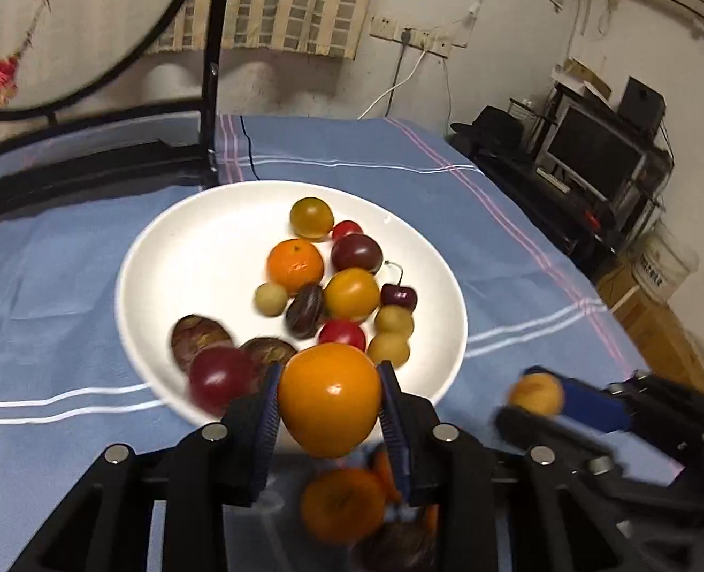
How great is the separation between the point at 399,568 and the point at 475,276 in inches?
11.22

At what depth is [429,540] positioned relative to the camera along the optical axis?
125 millimetres

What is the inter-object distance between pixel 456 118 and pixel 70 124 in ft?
4.384

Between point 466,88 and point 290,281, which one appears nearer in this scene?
point 290,281

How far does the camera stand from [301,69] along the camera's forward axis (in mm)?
863

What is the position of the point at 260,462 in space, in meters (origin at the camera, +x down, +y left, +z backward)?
(0.044, 0.022, -0.072)

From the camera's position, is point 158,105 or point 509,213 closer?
point 158,105

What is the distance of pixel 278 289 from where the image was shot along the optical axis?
22.0cm

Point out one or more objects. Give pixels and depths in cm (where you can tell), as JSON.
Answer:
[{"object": "white plate", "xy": [205, 258], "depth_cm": 24.9}, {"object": "blue striped cloth", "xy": [38, 280]}, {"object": "dark wooden stand", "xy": [64, 173], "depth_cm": 22.8}]

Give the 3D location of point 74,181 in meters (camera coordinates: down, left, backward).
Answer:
(-0.111, 0.284, -0.236)

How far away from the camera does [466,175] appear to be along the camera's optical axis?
19.72 inches

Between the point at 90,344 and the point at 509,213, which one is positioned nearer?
the point at 90,344

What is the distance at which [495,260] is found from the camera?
0.362 metres

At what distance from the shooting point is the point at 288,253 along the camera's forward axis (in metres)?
0.232

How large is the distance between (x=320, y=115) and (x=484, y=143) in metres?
0.586

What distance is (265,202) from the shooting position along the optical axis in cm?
29.9

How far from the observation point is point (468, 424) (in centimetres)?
20.8

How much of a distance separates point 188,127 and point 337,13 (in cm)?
61.3
